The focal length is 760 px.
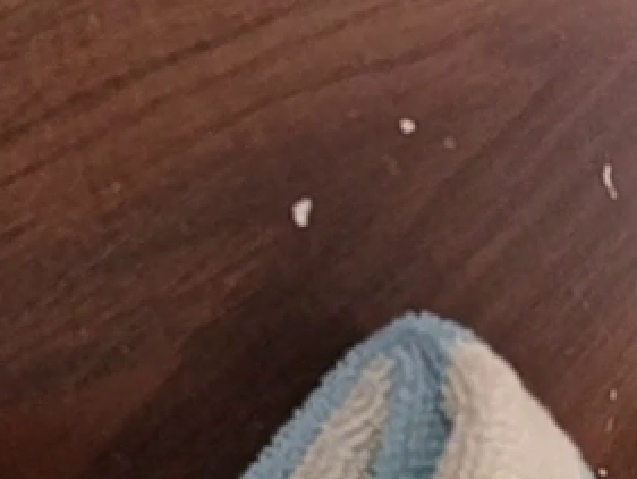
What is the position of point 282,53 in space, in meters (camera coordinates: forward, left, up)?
(0.096, 0.005, 0.024)

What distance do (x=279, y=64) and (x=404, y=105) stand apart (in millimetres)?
21

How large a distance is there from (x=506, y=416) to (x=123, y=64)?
59 mm

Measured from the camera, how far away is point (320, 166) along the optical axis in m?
0.099

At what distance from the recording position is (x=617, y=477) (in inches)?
5.28

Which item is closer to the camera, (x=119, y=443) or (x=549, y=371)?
(x=119, y=443)

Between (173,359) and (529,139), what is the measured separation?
6.9cm

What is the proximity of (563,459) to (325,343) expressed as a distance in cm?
3.4

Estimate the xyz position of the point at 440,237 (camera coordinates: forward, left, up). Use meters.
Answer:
(0.110, -0.018, 0.000)

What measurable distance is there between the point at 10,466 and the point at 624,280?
11.1 cm

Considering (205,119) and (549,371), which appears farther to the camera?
(549,371)

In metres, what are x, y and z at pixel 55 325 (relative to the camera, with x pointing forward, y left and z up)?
(0.079, 0.029, -0.009)

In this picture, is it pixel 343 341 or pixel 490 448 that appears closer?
pixel 490 448

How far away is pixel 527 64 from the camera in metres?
0.122

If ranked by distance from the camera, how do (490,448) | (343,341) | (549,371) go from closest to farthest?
(490,448)
(343,341)
(549,371)

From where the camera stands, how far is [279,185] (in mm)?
96

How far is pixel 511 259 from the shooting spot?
4.66 inches

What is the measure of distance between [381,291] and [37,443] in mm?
50

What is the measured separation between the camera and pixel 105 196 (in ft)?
0.272

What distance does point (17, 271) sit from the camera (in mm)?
77

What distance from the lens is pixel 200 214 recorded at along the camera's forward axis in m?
0.089

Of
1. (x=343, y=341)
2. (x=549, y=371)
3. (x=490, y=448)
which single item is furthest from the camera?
(x=549, y=371)

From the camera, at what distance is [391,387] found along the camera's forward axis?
0.088 meters
